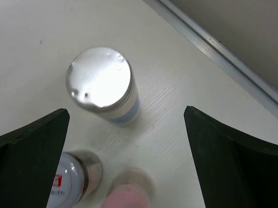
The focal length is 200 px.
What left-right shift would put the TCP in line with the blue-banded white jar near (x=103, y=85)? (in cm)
left: 1.8
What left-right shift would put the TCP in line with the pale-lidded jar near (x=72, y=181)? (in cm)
left: 5.5
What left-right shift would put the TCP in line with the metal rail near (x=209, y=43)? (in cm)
right: 13.9
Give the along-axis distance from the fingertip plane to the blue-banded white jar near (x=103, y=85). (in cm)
2.6
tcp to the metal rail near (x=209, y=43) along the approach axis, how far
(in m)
0.200
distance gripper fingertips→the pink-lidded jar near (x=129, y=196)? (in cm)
8.8
